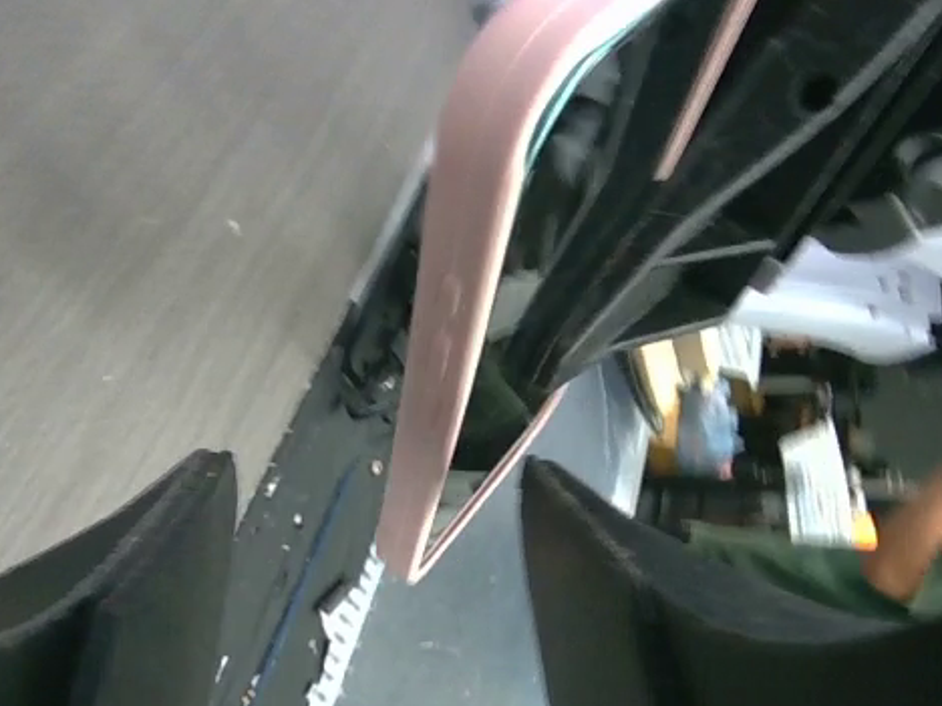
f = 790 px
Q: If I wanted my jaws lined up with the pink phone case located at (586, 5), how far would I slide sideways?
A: 1.0 inches right
